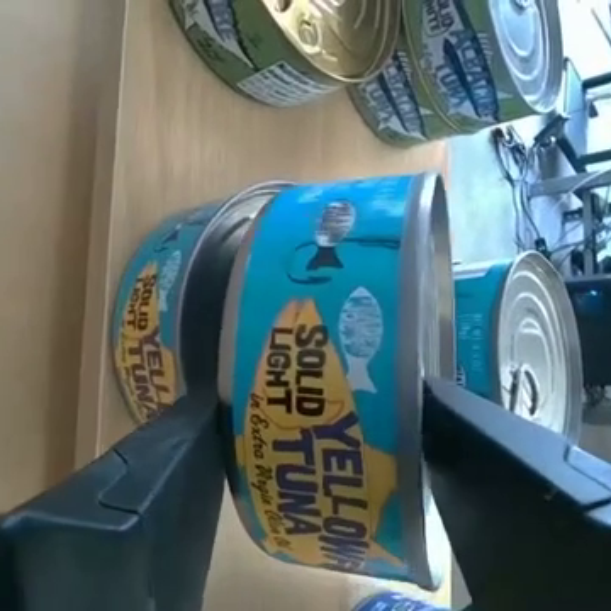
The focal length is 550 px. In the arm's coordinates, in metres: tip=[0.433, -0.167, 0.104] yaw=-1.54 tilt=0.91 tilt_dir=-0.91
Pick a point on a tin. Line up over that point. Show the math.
Tin: pixel (172, 287)
Spot straight below the gripper: (74, 389)
Gap right in the picture: about -0.010 m, after correcting for the viewing angle (in raw pixels, the point is right of the landing spot)
Gap up in the picture: about 0.026 m
Picture right, in the arm's axes = (cos(yaw), sin(yaw)) = (cos(-1.54), sin(-1.54)) = (0.031, -1.000)
Picture up, in the arm's axes = (-sin(yaw), cos(yaw)) = (1.000, 0.031)
Move = gap right * picture right + gap up * picture up = -0.010 * (0.031, -1.000) + 0.026 * (1.000, 0.031) = (0.026, 0.011) m
Goal = tip + move = (0.433, -0.167) + (0.026, 0.011) = (0.459, -0.156) m
Distance to move = sqrt(0.026^2 + 0.011^2) = 0.028 m
Lined up before moving (within 0.02 m)? 0.028 >= 0.02, so no
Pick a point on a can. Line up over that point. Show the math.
Can: pixel (338, 313)
Spot straight below the gripper: (74, 389)
Gap right in the picture: about -0.018 m, after correcting for the viewing angle (in raw pixels, the point is right of the landing spot)
Gap up in the picture: about 0.016 m
Picture right, in the arm's axes = (cos(yaw), sin(yaw)) = (cos(-1.54), sin(-1.54)) = (0.031, -1.000)
Picture up, in the arm's axes = (-sin(yaw), cos(yaw)) = (1.000, 0.031)
Move = gap right * picture right + gap up * picture up = -0.018 * (0.031, -1.000) + 0.016 * (1.000, 0.031) = (0.015, 0.018) m
Goal = tip + move = (0.433, -0.167) + (0.015, 0.018) = (0.448, -0.149) m
Distance to move = sqrt(0.015^2 + 0.018^2) = 0.023 m
Lined up before moving (within 0.02 m)? 0.023 >= 0.02, so no
